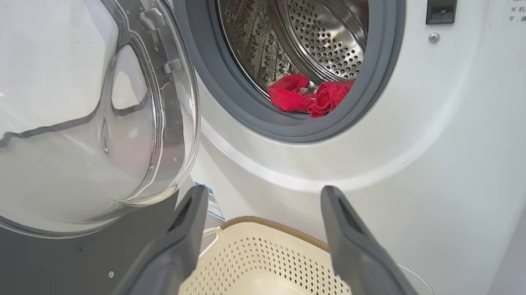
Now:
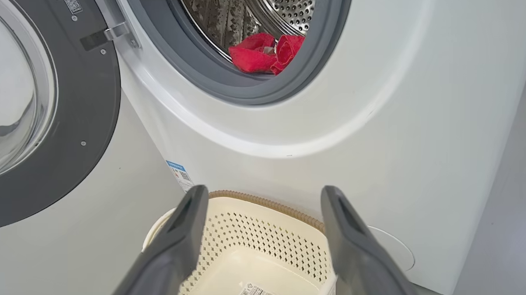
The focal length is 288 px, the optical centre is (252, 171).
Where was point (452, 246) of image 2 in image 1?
[473, 288]
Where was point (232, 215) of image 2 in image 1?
[257, 240]
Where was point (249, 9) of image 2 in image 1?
[282, 47]
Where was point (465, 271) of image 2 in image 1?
out of view
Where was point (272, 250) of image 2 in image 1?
[292, 277]
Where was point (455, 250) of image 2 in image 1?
[476, 291]
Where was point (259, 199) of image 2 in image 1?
[286, 228]
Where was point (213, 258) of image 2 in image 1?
[235, 280]
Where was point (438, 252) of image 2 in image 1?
[458, 292]
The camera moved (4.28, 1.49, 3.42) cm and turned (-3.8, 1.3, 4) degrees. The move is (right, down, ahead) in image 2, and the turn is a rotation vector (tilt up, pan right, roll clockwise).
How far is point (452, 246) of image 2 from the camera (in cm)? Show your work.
In image 1: (473, 288)
Lens distortion: too large to triangulate
Estimated depth ≈ 33.6 cm
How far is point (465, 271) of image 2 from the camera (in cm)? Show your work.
In image 1: out of view, so can't triangulate
Estimated depth ≈ 45.3 cm
